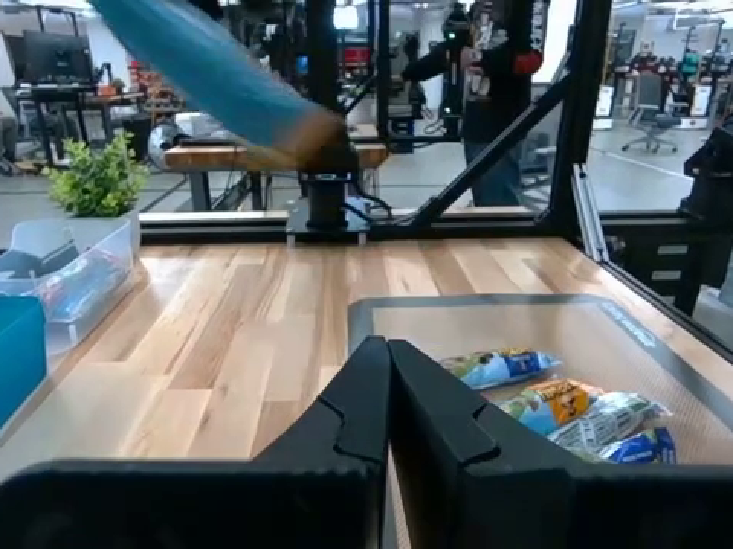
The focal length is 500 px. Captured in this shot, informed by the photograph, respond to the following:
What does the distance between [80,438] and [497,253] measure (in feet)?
1.816

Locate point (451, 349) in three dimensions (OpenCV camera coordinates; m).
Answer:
(0.080, 0.071, 0.470)

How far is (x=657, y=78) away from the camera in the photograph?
3.962 metres

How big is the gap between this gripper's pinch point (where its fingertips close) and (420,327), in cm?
40.7

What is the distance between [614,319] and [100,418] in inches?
19.50

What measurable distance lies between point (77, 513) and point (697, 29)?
495.7 cm

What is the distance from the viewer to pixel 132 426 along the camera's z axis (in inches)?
14.32

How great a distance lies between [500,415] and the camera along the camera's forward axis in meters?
0.069

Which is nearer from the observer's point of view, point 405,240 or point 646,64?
point 405,240

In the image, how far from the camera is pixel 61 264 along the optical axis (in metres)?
0.615

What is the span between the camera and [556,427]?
337mm

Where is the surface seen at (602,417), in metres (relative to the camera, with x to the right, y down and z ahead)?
(0.164, 0.100, 0.348)

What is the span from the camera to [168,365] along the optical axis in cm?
44.4

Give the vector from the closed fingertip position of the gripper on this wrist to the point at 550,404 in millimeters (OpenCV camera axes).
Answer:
(120, 70, 233)

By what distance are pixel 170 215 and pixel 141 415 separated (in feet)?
1.652

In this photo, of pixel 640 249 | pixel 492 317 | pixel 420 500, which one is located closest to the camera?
pixel 420 500

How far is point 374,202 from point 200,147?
0.915m

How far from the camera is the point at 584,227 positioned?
2.231ft

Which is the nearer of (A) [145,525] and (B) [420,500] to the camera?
(A) [145,525]

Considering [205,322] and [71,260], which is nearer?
[205,322]

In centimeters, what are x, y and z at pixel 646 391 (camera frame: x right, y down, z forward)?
(22.8, 9.5, 40.8)

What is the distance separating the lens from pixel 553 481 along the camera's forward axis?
0.040 metres

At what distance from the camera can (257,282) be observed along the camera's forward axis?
2.056 ft

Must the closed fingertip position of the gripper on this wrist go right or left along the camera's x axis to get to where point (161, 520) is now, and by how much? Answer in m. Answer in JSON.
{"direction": "left", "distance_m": 0.021}

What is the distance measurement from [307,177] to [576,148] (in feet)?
1.246

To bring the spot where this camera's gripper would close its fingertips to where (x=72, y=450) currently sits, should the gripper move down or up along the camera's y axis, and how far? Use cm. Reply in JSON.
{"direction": "down", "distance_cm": 10.4}

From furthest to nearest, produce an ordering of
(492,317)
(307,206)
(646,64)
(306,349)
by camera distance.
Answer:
(646,64) > (307,206) > (492,317) > (306,349)
